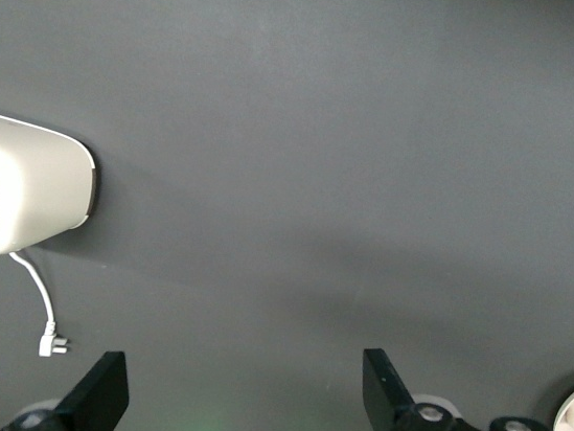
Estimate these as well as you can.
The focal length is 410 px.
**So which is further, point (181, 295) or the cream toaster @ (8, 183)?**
point (181, 295)

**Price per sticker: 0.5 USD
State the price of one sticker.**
One sticker costs 0.5 USD.

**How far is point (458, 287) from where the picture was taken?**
56.8 cm

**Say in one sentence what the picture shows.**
A white appliance with a short cord and plug sits at the left edge of a plain grey surface, with black gripper fingers at the bottom of the view.

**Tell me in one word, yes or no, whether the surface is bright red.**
No

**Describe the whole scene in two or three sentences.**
A mostly empty grey surface fills the view, with soft shadows across it. A glossy white object with a cord and plug is cut off by the left edge, and part of a round, pale object shows in the bottom right corner. Two black gripper fingers reach in from the bottom.

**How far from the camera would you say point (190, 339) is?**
62.4 cm

